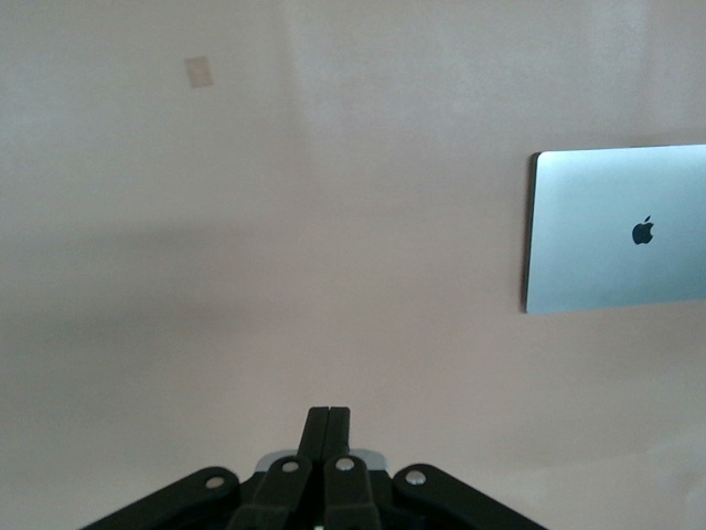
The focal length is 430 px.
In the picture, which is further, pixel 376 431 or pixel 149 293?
pixel 376 431

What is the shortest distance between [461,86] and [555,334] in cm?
35.3

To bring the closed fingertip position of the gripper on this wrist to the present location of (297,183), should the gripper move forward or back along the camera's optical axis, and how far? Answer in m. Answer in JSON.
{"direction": "forward", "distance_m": 0.331}

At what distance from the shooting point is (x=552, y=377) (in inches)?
24.06

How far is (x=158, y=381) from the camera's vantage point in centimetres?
54.2

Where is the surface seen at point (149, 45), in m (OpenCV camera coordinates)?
(-0.214, -0.232, 0.439)

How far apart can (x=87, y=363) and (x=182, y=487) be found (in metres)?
0.511

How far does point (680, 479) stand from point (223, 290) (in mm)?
783

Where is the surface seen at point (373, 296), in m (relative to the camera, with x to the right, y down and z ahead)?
(0.022, 0.034, 0.544)

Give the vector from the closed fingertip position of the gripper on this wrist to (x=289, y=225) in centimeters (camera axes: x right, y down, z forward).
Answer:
(-6.9, -11.4, 34.3)

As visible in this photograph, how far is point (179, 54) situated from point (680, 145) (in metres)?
0.605

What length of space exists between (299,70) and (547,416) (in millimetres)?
580

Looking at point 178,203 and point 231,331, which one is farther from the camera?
point 231,331

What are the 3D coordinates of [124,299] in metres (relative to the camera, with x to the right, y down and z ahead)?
(-0.278, 0.036, 0.508)

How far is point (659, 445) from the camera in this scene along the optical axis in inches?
26.45

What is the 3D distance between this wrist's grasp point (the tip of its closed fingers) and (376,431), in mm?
469

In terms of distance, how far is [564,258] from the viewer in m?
0.554

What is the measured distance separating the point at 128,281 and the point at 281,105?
0.891 feet

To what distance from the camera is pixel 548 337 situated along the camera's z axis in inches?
23.28

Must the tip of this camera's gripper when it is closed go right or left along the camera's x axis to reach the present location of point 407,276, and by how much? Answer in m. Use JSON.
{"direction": "right", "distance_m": 0.075}

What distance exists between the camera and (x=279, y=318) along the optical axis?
1.764 ft

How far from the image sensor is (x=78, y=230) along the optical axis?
0.480 meters

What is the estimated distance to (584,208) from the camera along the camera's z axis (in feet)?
1.765

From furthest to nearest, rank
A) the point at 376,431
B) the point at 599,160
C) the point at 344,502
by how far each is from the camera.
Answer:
the point at 376,431, the point at 599,160, the point at 344,502

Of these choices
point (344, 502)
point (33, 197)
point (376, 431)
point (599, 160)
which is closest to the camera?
point (344, 502)

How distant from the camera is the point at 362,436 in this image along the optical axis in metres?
0.601
